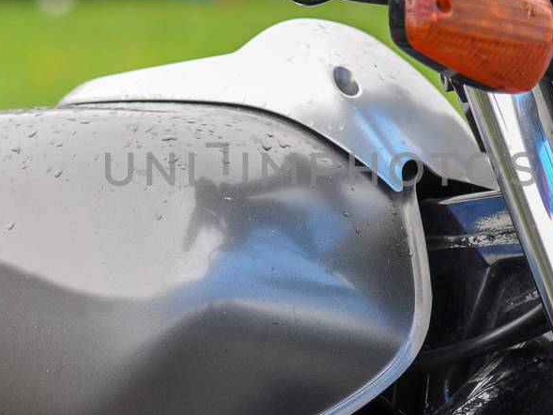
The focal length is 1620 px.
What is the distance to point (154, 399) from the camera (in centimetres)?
130

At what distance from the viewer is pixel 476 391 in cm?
137

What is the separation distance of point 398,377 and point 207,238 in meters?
0.20

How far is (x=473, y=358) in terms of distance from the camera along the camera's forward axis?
141 centimetres

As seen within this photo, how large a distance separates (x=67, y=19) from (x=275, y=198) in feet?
33.3

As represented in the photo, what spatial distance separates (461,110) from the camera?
4.74 ft

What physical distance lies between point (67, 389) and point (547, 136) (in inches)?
17.2

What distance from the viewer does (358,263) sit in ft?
4.37

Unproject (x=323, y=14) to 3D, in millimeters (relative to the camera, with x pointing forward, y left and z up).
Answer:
(5031, -146, 602)

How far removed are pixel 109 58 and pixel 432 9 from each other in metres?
8.65

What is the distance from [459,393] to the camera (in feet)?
4.50

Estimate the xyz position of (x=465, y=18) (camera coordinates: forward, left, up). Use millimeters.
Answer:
(1077, -126, 127)

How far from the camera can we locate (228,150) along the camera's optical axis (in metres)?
1.38

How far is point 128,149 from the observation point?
139cm

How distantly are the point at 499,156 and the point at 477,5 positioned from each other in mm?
192

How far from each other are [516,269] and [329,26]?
0.92ft

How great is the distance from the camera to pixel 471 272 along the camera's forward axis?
4.64 feet

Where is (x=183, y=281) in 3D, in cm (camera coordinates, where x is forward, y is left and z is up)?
(130, 7, -6)
